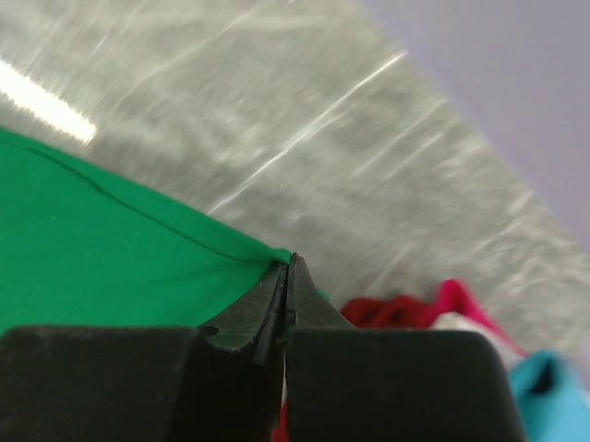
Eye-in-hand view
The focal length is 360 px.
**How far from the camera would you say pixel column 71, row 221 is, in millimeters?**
Estimated at 186mm.

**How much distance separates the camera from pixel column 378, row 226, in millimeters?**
Looks like 249mm.

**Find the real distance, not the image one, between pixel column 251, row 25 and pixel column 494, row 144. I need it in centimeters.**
I'd say 19.7cm.

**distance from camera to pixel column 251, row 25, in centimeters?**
Roughly 20.3cm.

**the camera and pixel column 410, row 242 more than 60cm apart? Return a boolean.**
false

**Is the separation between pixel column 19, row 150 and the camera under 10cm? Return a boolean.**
false

